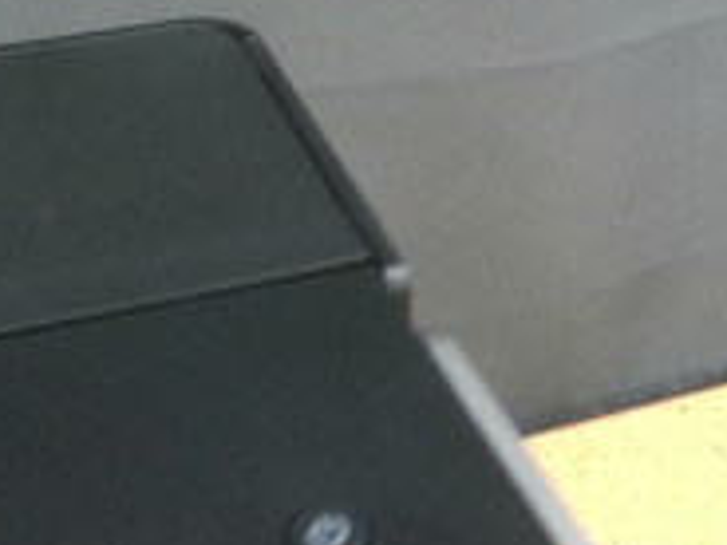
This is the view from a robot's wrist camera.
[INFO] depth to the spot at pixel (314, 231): 9.5 inches.
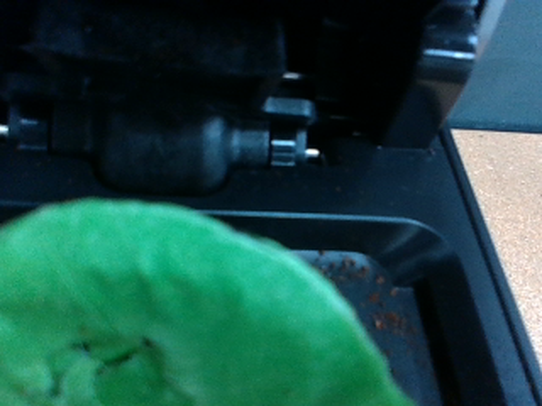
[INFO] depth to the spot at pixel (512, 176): 19.9 inches.
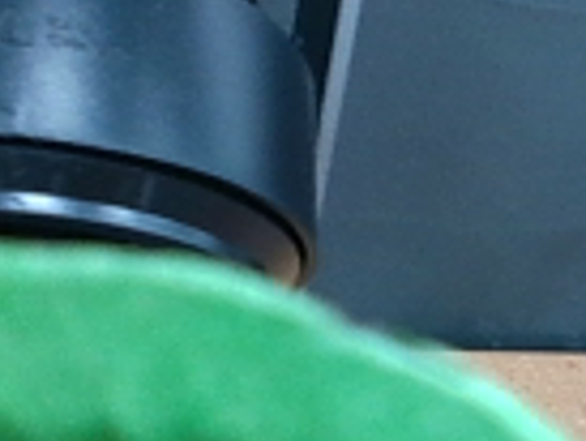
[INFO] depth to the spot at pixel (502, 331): 28.7 inches.
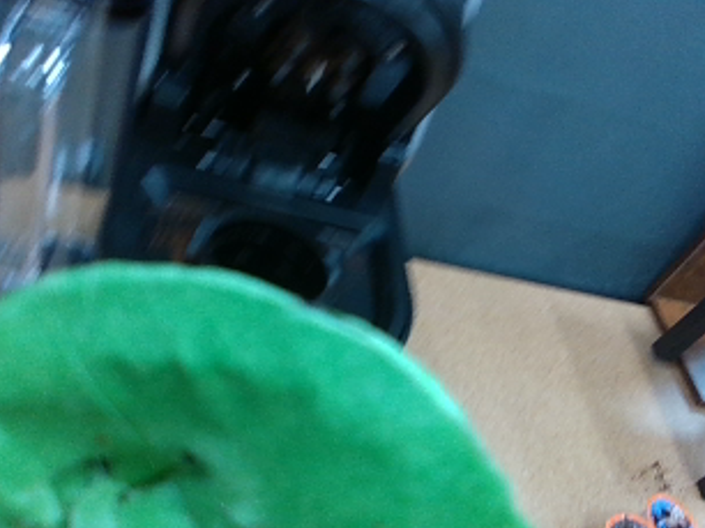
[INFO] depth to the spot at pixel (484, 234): 30.1 inches.
